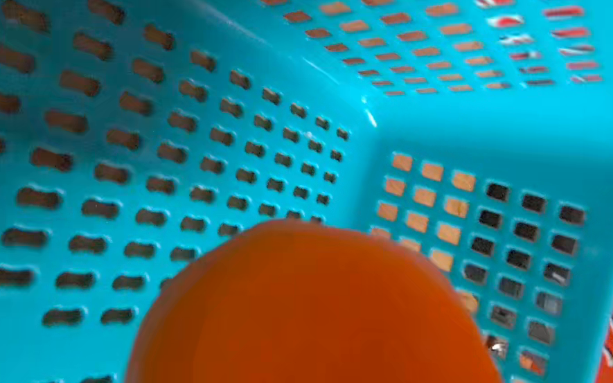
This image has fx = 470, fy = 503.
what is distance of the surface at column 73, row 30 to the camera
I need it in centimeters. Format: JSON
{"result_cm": 10.7}

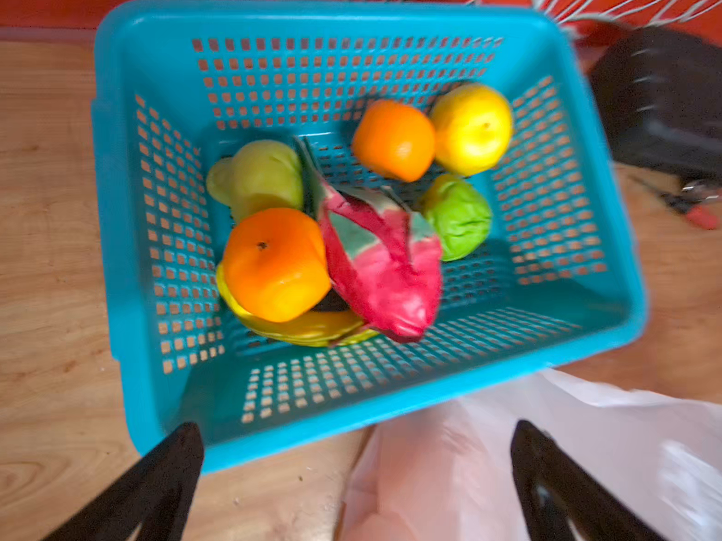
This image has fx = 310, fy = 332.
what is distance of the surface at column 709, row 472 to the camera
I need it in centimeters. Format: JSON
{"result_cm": 18.6}

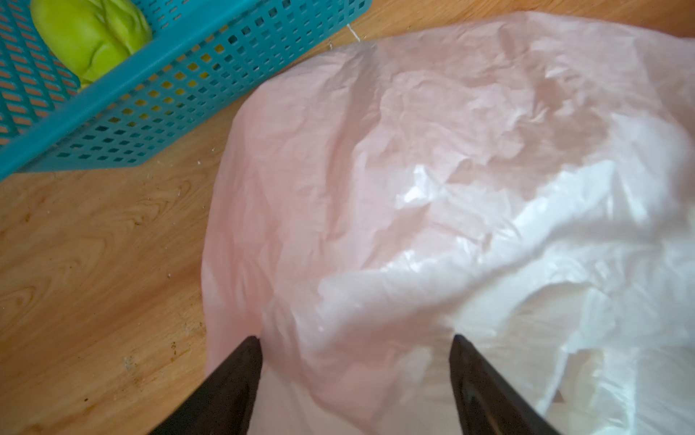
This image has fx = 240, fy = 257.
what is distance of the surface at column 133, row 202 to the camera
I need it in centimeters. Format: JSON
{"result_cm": 24.0}

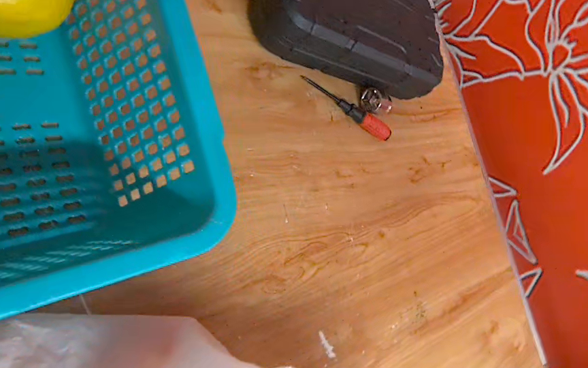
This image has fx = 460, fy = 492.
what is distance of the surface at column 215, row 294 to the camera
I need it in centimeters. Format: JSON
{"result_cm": 40.5}

